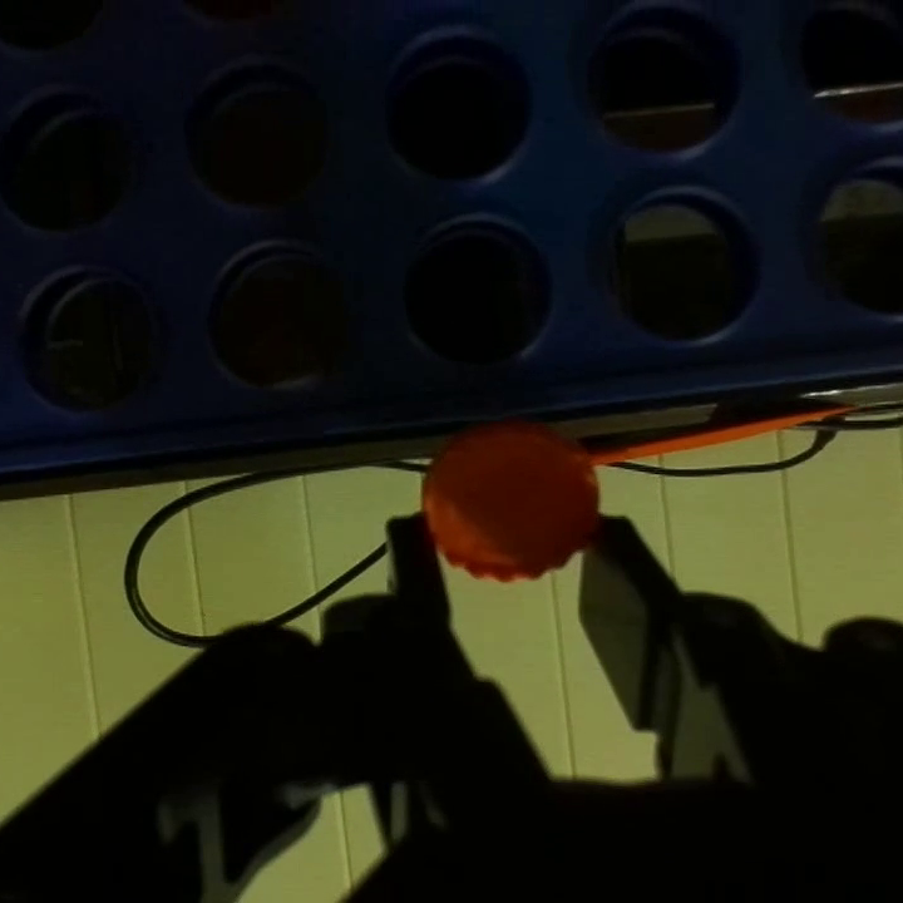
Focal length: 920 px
Q: Can the hand, opened 5 centimeters, get around the orange disc at x=511, y=499?
A: yes
Q: Can you measure the blue board at x=142, y=439 to the orange disc at x=511, y=499 (cm)? Just the number.
A: 6.6
Q: Along the viewing direction, how far away is the blue board at x=142, y=439 (cm)? Just the number.
A: 16.3
